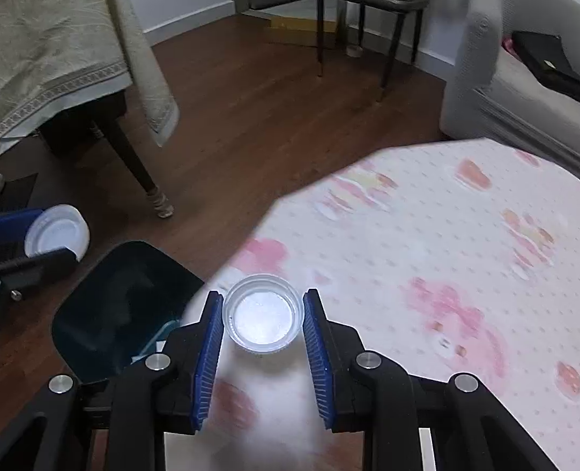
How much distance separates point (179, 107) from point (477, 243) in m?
1.222

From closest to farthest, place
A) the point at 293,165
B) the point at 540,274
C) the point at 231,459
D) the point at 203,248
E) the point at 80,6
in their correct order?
1. the point at 231,459
2. the point at 540,274
3. the point at 80,6
4. the point at 203,248
5. the point at 293,165

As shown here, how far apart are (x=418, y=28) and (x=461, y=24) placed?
0.212 meters

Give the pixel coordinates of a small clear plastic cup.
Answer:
[262,320]

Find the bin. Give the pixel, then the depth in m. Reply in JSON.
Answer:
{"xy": [119, 308], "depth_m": 0.500}

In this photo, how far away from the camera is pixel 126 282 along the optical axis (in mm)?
504

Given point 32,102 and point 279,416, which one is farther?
point 32,102

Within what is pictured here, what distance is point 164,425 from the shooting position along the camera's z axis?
65 millimetres

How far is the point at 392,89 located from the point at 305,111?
447 millimetres

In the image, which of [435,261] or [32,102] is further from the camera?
[32,102]

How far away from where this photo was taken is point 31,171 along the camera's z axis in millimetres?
962

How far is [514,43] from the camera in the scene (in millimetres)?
828

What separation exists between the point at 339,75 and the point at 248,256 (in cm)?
136.6

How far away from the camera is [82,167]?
0.964 m

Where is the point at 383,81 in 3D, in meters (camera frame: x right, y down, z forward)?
(0.369, -0.585, 1.135)

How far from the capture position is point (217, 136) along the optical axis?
1052 millimetres

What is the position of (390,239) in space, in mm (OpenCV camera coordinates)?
(61, 3, 194)

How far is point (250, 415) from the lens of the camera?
0.136 meters

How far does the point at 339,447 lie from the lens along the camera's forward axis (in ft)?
0.418

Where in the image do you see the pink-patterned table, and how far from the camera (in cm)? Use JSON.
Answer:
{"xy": [505, 260], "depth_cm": 18.6}
